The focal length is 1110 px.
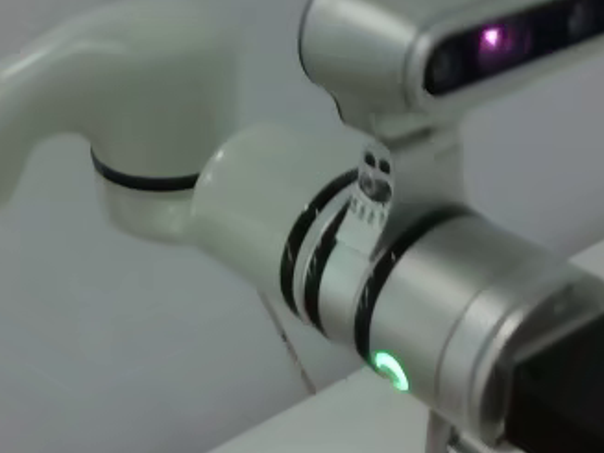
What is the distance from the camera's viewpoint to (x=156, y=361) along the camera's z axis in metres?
0.869

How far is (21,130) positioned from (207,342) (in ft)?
1.319

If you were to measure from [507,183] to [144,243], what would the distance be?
0.948 feet

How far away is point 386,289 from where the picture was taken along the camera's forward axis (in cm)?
41.2

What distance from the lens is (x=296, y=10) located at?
0.863m

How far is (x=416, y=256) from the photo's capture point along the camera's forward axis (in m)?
0.411

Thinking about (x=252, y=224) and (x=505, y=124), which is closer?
(x=252, y=224)

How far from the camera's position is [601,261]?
2.792 ft

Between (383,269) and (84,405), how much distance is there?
0.508m

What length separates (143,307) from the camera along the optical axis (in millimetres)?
862

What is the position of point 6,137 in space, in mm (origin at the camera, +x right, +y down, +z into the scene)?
(-133, -40, 499)

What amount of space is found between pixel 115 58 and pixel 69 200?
1.228 feet

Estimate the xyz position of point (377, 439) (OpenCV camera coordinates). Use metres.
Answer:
(0.048, 0.136, 0.718)

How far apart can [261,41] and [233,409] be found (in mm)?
288

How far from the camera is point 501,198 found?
90.2 centimetres

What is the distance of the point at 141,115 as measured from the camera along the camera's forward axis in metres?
0.494

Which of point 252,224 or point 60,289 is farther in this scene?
point 60,289

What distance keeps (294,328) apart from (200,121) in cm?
40.1

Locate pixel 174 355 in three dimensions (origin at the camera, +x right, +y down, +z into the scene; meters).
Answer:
(-0.100, 0.102, 0.871)

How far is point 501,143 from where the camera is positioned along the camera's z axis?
0.898 m
